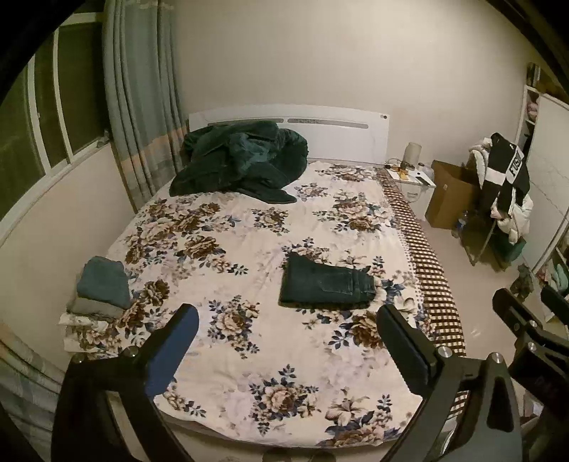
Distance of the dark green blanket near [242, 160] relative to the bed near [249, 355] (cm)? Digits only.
102.9
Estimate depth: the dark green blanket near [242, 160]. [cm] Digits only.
119.2
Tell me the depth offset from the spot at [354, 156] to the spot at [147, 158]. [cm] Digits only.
-46.0
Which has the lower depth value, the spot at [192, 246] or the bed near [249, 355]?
bed near [249, 355]
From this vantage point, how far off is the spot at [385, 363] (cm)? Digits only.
56.2
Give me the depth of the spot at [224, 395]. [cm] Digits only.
51.5
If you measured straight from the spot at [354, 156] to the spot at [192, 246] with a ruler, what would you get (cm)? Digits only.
152.9
